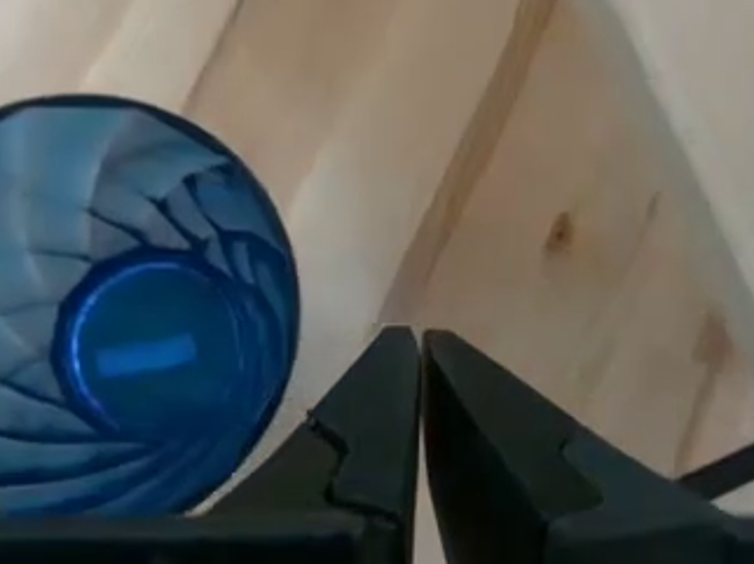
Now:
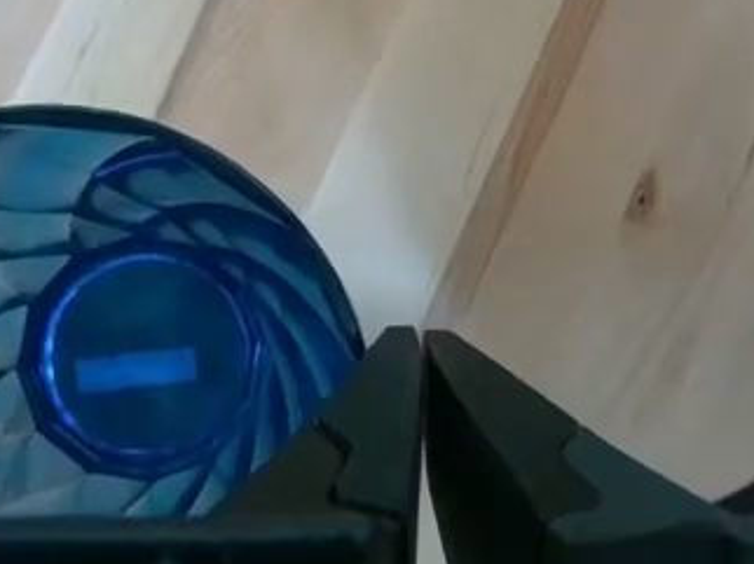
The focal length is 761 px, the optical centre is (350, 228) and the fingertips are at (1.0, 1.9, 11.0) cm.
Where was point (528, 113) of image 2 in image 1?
[459, 168]
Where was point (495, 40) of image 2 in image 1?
[434, 110]
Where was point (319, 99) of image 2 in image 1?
[288, 152]
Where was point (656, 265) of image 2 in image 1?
[574, 289]
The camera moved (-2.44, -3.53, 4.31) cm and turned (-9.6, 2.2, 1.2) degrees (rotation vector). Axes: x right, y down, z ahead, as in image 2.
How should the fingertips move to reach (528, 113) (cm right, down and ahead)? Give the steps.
Match in image 1: (459, 168)
Lens distortion: small
Corrected for the turn = (459, 168) rotated by (9.6, -2.2, -1.2) degrees = (429, 35)
Parallax in x = 429 - 528 = -99 px
Pixels from centre = 429 - 350 = 79 px
Depth = (focal length · move right - pixels from centre · move ahead) / parallax = (761 · (-2.44) - 79 · 4.31) / (-99) = (-1856.84 - 340.49) / (-99) = -2197.33 / (-99) = 22.2 cm
Right of the camera = (x - centre x) · depth / focal length = (528 - 350) · 22.2 / 761 = 5.2 cm
Down from the camera = (y - centre y) · depth / focal length = (113 - 228) · 22.2 / 761 = -3.4 cm
From the fingertips = (right, down, depth) - fingertips = (5.2, -3.4, 22.2) - (1.0, 1.9, 11.0) = (4.2, -5.3, 11.2) cm
Between the fingers? no
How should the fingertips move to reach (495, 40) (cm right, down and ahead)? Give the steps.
Match in image 1: (434, 110)
Lens distortion: small
Corrected for the turn = (434, 110) rotated by (9.6, -2.2, -1.2) degrees = (403, -26)
Parallax in x = 403 - 495 = -92 px
Pixels from centre = 403 - 350 = 53 px
Depth = (focal length · move right - pixels from centre · move ahead) / parallax = (761 · (-2.44) - 53 · 4.31) / (-92) = (-1856.84 - 228.43) / (-92) = -2085.27 / (-92) = 22.7 cm
Right of the camera = (x - centre x) · depth / focal length = (495 - 350) · 22.7 / 761 = 4.3 cm
Down from the camera = (y - centre y) · depth / focal length = (40 - 228) · 22.7 / 761 = -5.6 cm
From the fingertips = (right, down, depth) - fingertips = (4.3, -5.6, 22.7) - (1.0, 1.9, 11.0) = (3.3, -7.5, 11.7) cm
Between the fingers? no
